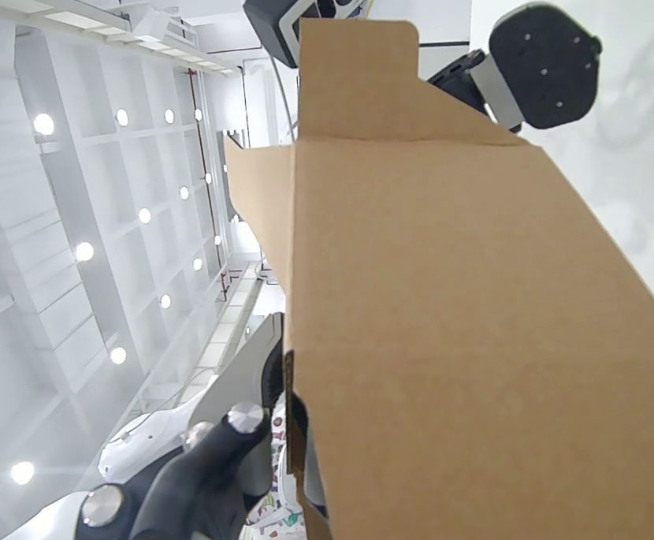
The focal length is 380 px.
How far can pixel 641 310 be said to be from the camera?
0.073 metres

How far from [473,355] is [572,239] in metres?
0.044

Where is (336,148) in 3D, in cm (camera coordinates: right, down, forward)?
(0.2, -3.4, 10.9)

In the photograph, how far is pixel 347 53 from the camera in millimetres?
116

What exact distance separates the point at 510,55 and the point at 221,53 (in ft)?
26.533

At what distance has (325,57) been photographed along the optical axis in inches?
4.54

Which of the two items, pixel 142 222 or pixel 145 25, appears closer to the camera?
pixel 145 25

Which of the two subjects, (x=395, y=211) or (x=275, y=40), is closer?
(x=395, y=211)

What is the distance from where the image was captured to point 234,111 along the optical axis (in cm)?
735.2

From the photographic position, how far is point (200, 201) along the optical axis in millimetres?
7453

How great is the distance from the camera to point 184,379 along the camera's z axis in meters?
6.077

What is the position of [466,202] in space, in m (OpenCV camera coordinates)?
(0.034, -0.016, 0.094)

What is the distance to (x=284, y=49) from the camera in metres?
0.203

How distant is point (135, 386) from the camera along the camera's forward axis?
210.78 inches

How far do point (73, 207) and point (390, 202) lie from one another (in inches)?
227.78

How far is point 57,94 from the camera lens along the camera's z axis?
14.555 ft

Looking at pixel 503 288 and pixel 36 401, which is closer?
pixel 503 288

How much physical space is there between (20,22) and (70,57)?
84.3 centimetres

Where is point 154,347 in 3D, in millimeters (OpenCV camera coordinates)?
(-2844, 1244, 5831)

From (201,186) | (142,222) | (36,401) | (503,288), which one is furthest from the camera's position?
(201,186)

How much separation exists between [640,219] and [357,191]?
25.4cm

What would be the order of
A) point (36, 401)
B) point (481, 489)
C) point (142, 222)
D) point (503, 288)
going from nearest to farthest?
point (481, 489)
point (503, 288)
point (36, 401)
point (142, 222)

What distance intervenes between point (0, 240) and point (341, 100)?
522.0cm
